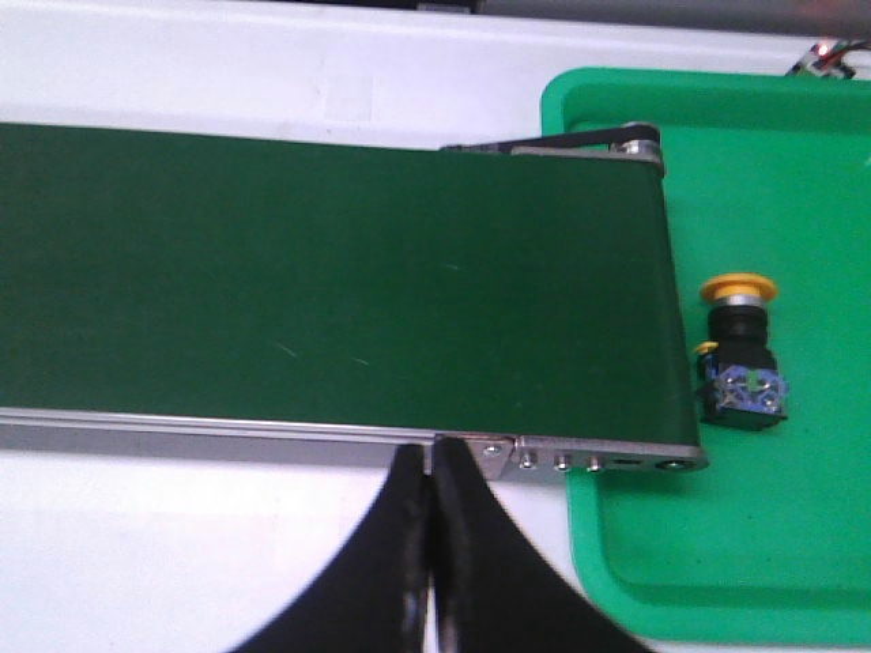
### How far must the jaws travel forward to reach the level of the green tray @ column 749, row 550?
about 0.166 m

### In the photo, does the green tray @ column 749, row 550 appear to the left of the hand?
no

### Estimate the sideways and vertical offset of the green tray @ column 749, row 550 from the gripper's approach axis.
right: 0.148 m, down: 0.150 m

